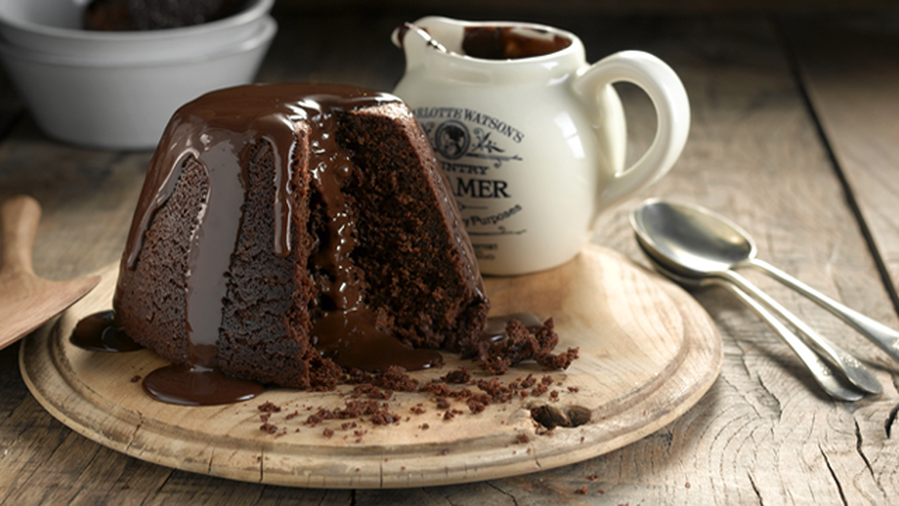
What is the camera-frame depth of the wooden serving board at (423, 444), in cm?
85.5
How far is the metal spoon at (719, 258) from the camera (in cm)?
97.5
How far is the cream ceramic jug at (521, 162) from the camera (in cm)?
93.9
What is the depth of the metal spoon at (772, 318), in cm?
90.7
